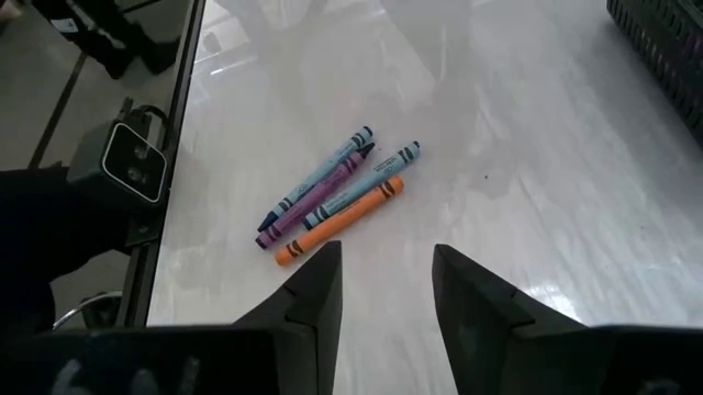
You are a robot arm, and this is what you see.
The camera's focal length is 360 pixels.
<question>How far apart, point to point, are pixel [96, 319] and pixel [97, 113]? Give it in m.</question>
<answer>Estimated: 1.103 meters.</answer>
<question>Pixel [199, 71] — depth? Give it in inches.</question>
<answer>About 13.0 inches.</answer>
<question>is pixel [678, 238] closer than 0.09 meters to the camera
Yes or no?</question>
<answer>No.</answer>
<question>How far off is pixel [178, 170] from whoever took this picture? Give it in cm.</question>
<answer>Depth: 26.4 centimeters.</answer>
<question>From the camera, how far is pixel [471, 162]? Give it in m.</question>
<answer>It's 0.202 meters away.</answer>
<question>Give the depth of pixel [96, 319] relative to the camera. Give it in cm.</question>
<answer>I'd estimate 105.1 centimeters.</answer>
